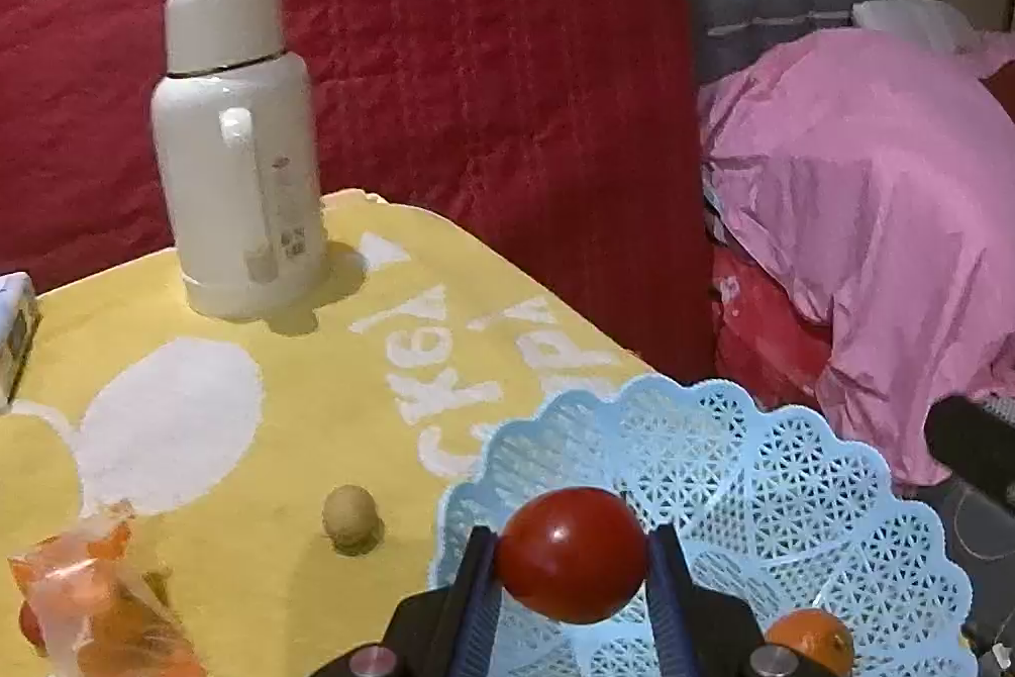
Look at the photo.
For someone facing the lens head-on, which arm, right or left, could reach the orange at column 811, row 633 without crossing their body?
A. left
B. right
A.
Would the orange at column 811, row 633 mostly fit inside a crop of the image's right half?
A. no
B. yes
B.
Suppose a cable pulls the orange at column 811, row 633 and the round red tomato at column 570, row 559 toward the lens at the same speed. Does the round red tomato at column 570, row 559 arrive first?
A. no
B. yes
B.
